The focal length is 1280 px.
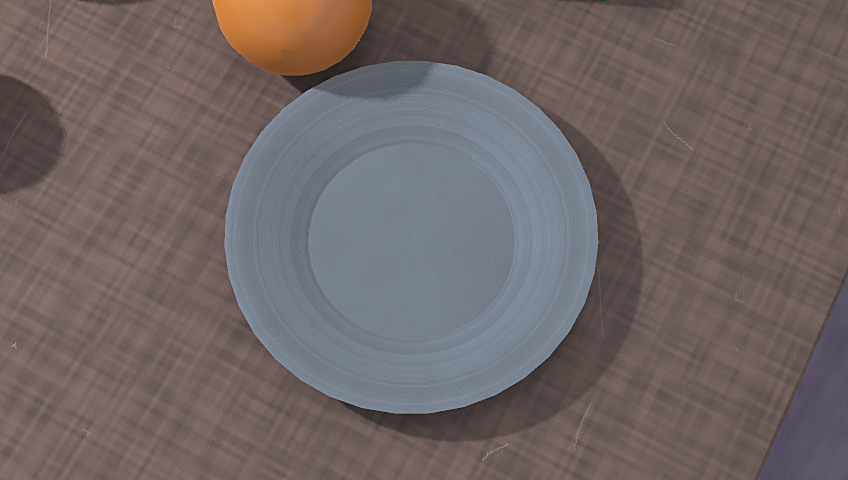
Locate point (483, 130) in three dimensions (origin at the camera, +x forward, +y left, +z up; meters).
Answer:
(0.621, -0.029, 0.053)

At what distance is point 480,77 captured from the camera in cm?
62.1

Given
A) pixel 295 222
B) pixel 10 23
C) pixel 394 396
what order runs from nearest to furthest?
pixel 394 396, pixel 295 222, pixel 10 23

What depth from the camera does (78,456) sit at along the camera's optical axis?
0.580 metres

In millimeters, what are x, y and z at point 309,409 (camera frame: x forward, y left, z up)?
(587, 53, -78)

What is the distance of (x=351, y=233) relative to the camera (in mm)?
610

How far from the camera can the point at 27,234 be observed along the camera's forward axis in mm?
614

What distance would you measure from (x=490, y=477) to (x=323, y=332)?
0.101 metres

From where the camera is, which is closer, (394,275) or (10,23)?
(394,275)

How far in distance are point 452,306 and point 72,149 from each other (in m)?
0.203

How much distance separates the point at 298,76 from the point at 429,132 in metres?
0.074

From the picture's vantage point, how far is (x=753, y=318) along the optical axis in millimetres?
602

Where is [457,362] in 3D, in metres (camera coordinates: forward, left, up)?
(0.583, -0.015, -0.056)

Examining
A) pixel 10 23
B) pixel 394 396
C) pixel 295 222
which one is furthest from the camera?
pixel 10 23

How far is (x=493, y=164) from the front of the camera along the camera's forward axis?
619mm

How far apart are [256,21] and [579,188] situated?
16.9 cm

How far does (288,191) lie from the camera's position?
0.610 metres

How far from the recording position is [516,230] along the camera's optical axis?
24.04 inches

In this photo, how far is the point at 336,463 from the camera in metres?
0.579

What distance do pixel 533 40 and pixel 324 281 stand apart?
0.165m

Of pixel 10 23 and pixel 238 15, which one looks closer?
pixel 238 15

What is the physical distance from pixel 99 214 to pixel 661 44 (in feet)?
0.957

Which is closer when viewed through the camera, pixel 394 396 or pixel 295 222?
pixel 394 396
